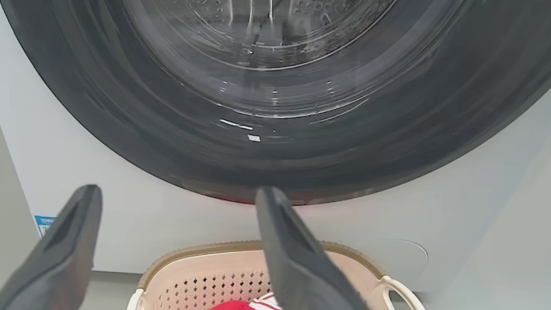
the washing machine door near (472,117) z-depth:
37.1 cm.
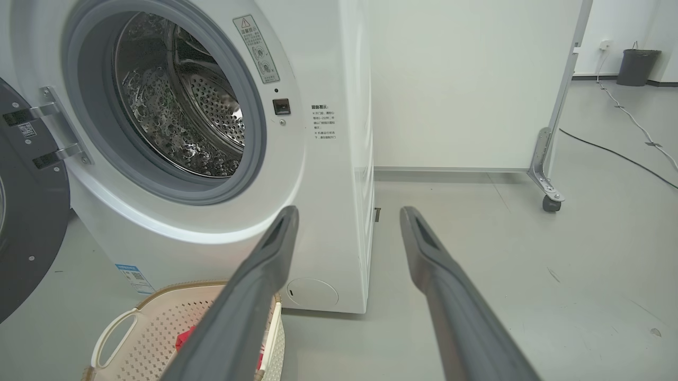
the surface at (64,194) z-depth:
42.1 cm.
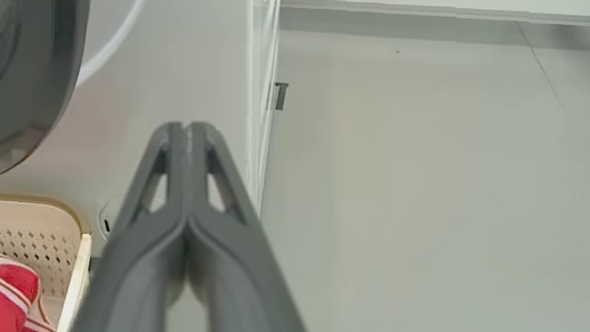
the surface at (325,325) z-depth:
62.5 cm.
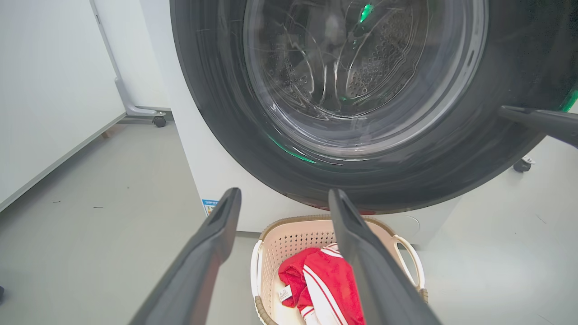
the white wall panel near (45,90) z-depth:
65.7 cm.
